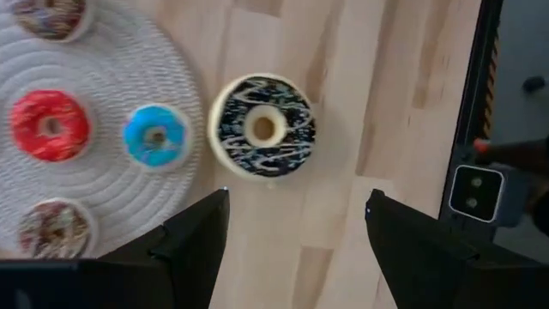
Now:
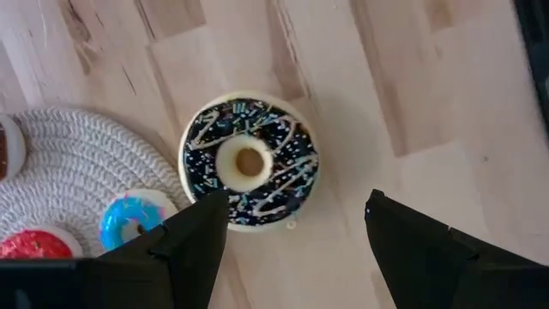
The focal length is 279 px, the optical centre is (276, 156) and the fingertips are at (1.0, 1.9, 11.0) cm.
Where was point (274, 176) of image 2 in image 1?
[281, 145]
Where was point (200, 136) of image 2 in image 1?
[245, 93]
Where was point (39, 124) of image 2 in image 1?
[109, 13]
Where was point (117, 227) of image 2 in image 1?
[143, 126]
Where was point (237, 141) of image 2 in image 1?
[266, 109]
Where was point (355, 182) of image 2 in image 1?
[323, 178]
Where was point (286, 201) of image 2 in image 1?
[280, 165]
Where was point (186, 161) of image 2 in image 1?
[226, 105]
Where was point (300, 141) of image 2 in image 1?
[309, 130]
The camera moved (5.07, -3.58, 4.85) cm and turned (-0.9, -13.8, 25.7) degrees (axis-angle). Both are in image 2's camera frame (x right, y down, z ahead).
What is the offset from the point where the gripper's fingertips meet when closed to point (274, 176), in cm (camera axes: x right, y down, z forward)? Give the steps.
In image 1: (281, 145)
Lens distortion: small
Without the rotation = (281, 145) rotated by (0.9, 13.8, -25.7) degrees = (341, 124)
Parallax in x = 341 − 274 = 67 px
Pixels from centre = 341 − 276 = 65 px
Depth = (focal length × move right − pixels from centre × move ahead) / parallax = (279 × 5.07 − 65 × 4.85) / 67 = (1414.53 − 315.25) / 67 = 1099.28 / 67 = 16.4 cm
Right of the camera = (x − centre x) × depth / focal length = (274 − 276) × 16.4 / 279 = -0.1 cm
Down from the camera = (y − centre y) × depth / focal length = (176 − 156) × 16.4 / 279 = 1.2 cm
Offset = (right, down, depth) − fingertips = (-0.1, 1.2, 16.4) − (1.0, 1.9, 11.0) = (-1.1, -0.7, 5.4) cm
Between the fingers? no
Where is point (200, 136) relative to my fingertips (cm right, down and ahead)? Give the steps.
In image 1: (245, 93)
Lens distortion: small
Without the rotation = (245, 93) rotated by (0.9, 13.8, -25.7) degrees = (285, 94)
Parallax in x = 285 − 200 = 85 px
Pixels from centre = 285 − 276 = 9 px
Depth = (focal length × move right − pixels from centre × move ahead) / parallax = (279 × 5.07 − 9 × 4.85) / 85 = (1414.53 − 43.65) / 85 = 1370.88 / 85 = 16.1 cm
Right of the camera = (x − centre x) × depth / focal length = (200 − 276) × 16.1 / 279 = -4.4 cm
Down from the camera = (y − centre y) × depth / focal length = (136 − 156) × 16.1 / 279 = -1.2 cm
Offset = (right, down, depth) − fingertips = (-4.4, -1.2, 16.1) − (1.0, 1.9, 11.0) = (-5.4, -3.1, 5.1) cm
Between the fingers? no
